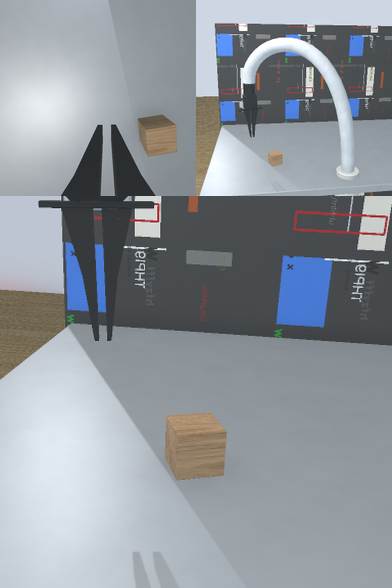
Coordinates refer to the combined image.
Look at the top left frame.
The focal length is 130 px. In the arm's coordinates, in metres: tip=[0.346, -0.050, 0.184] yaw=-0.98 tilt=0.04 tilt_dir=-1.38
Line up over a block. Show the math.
Block: at (157, 135)
Where the gripper would land: (104, 101)
Offset right in the picture ~ 0.079 m
Offset up in the picture ~ -0.042 m
Picture right, in the arm's axes = (cos(yaw), sin(yaw)) = (cos(-0.98), sin(-0.98)) = (0.557, -0.830)
Picture up, in the arm's axes = (-sin(yaw), cos(yaw)) = (0.830, 0.557)
Move = offset right * picture right + offset up * picture up = 0.079 * (0.557, -0.830) + (-0.042) * (0.830, 0.557) = (0.009, -0.089) m
New position = tip + move = (0.346, -0.050) + (0.009, -0.089) = (0.355, -0.139) m
Length of the move = sqrt(0.009**2 + (-0.089)**2) = 0.089 m
Lined up before moving (within 0.02 m)? 0.089 >= 0.02, so no
